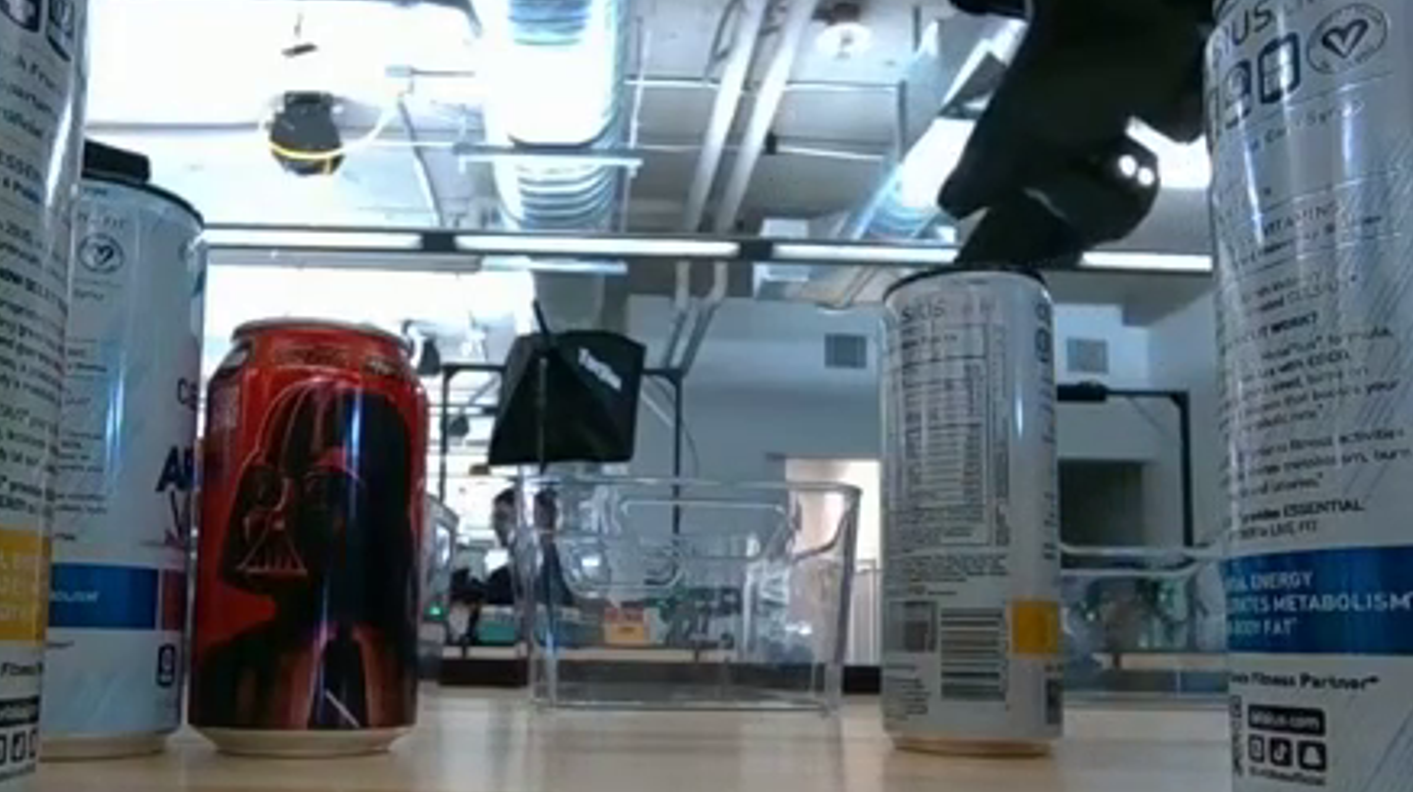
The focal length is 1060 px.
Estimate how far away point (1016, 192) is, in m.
0.41
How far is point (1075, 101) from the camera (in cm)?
31.5
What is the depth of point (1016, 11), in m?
0.40
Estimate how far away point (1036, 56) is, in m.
0.32
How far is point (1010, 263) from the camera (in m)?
0.41
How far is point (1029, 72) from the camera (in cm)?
32.3
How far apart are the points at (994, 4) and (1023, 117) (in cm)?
11.0
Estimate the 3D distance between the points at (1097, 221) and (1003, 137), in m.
0.10
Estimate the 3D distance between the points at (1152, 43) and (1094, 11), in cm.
2.0
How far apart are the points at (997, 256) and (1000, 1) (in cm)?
9.4
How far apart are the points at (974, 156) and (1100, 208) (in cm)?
10.8
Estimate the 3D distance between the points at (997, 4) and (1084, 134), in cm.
11.6
